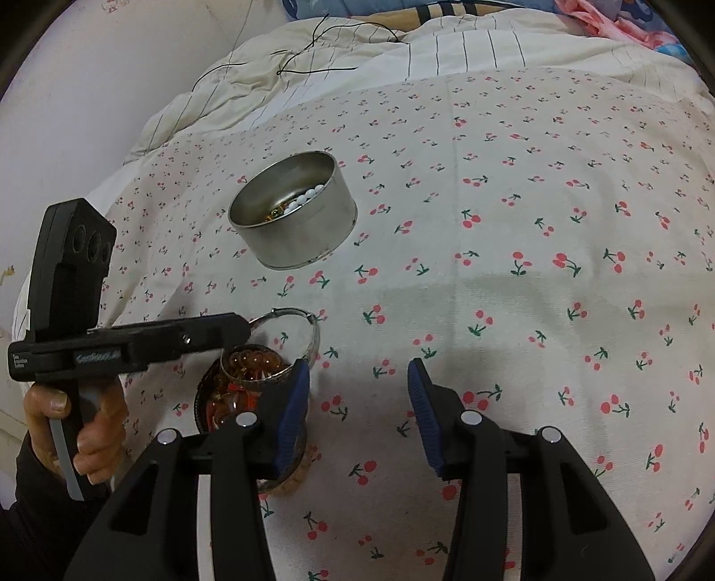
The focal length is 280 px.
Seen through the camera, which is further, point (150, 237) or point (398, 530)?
point (150, 237)

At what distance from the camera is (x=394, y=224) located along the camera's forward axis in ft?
0.611

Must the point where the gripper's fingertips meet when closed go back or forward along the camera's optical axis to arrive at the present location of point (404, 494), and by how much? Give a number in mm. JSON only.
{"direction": "back", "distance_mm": 28}

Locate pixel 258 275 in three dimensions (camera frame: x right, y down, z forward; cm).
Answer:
(-8.3, -2.0, 21.5)

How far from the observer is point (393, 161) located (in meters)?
0.232

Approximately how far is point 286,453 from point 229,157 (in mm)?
491

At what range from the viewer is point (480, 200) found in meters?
0.165

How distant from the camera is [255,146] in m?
0.375

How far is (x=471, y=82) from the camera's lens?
9.87 inches

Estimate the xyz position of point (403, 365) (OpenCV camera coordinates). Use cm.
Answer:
(2.3, 3.4, 13.8)

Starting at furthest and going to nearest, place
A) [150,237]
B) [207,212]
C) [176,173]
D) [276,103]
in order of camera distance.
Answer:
[276,103] → [176,173] → [150,237] → [207,212]

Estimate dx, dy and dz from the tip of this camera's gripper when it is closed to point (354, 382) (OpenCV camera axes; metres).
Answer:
(-0.004, 0.008, 0.015)

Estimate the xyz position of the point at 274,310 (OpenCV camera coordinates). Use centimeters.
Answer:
(-6.0, 0.8, 18.8)

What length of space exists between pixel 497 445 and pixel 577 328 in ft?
0.300

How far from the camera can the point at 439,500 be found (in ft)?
0.303

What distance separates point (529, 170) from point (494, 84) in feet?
0.642

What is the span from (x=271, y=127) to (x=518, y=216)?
45.9cm

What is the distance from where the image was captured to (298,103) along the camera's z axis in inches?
17.34

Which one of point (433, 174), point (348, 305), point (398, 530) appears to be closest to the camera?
point (398, 530)

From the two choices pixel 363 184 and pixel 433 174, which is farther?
pixel 363 184

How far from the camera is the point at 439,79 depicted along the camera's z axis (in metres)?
0.294

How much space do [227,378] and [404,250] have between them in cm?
14.6

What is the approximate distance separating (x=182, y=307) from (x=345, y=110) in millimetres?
324

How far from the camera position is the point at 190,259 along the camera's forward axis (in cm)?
27.5

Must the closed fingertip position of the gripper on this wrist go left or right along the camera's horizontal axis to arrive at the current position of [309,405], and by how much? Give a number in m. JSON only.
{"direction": "left", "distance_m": 0.029}

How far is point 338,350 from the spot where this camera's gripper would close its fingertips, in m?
0.030

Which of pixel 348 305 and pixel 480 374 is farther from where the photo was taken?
pixel 348 305
